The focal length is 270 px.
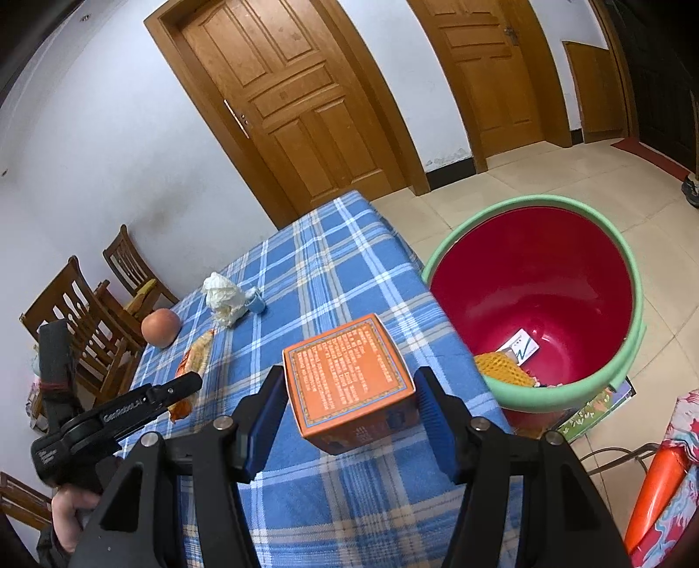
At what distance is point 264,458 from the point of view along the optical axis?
75 millimetres

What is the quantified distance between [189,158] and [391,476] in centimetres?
174.9

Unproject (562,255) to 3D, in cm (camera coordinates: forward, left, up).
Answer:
(25.6, -27.3, 6.3)

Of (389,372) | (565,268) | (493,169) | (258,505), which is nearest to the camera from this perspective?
(389,372)

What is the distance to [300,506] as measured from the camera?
0.457ft

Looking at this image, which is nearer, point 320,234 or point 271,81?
point 320,234

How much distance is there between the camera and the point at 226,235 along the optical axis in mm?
1582

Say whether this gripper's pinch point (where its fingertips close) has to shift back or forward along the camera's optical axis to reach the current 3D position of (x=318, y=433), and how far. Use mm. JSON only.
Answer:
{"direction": "back", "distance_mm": 37}

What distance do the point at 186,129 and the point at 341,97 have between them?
94.9 centimetres

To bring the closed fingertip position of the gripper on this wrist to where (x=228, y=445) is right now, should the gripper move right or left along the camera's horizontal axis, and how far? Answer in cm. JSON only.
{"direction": "left", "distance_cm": 3.7}

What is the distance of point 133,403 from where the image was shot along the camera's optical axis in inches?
4.98

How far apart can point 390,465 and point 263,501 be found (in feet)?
0.331

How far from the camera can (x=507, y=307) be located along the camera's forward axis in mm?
379

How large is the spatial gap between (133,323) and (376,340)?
1497mm

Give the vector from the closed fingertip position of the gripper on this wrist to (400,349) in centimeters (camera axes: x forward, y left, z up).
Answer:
(6.5, -3.8, 0.4)

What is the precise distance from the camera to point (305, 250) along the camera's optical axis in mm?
370

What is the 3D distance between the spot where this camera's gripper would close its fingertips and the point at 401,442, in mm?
59

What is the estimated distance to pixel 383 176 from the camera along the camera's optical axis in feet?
5.364

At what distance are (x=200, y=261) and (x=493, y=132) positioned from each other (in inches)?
90.07

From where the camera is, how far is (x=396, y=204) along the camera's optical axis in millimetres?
1569

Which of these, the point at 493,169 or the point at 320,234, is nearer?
the point at 320,234

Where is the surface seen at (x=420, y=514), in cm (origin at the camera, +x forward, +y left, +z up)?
(11.0, -4.0, -11.4)

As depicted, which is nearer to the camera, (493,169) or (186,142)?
(186,142)

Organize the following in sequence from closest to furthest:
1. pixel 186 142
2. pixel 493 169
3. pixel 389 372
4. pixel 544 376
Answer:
1. pixel 389 372
2. pixel 544 376
3. pixel 186 142
4. pixel 493 169

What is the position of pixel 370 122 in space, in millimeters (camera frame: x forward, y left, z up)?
(1381, -140, 1141)

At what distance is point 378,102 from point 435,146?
42.1 centimetres

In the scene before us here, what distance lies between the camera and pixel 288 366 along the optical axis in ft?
0.369
